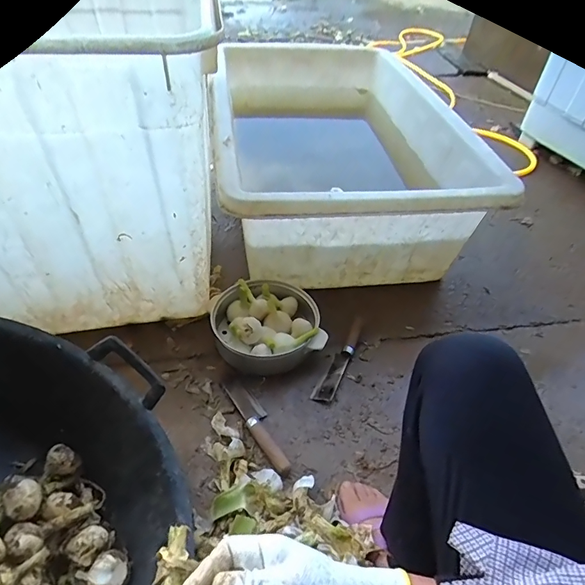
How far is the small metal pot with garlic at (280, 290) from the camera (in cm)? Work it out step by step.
Opposite edges: (213, 335), (328, 335)
Physical size across the view: about 25.2 cm
Apparent size = 328 - 213 = 115 px
Focal length: about 410 px
Depth = focal length * physical size / apparent size = 410 * 25.2 / 115 = 89.8 cm
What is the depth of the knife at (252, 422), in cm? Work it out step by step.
Opposite edges: (232, 381), (289, 473)
Physical size across the view: about 20.1 cm
Apparent size = sqrt((289 - 232)^2 + (473 - 381)^2) = 108 px
Depth = focal length * physical size / apparent size = 410 * 20.1 / 108 = 76.3 cm
